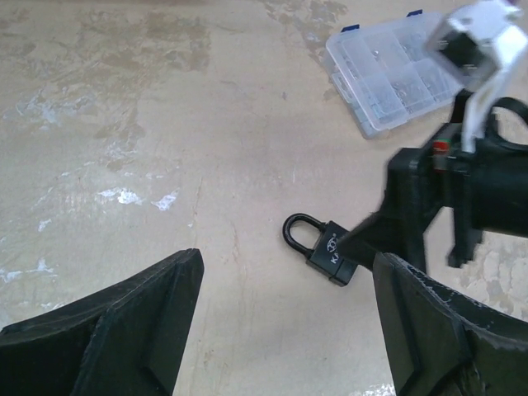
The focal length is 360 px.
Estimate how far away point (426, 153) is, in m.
0.193
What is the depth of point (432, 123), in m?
0.500
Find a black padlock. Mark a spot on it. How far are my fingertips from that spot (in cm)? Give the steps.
Where the fingertips would meet: pixel (286, 259), depth ≈ 14.8 cm
Black padlock: pixel (322, 257), depth ≈ 36.6 cm
Ahead = object depth − fingertip depth = 36.6 − 14.8 = 21.8 cm
Right of the fingertips ≈ 2.5 cm
Down from the fingertips ≈ 3.4 cm
Straight-line distance = √(ahead² + right² + down²) = √(21.8² + 2.5² + 3.4²) = 22.2 cm
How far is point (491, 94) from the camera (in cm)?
19.2
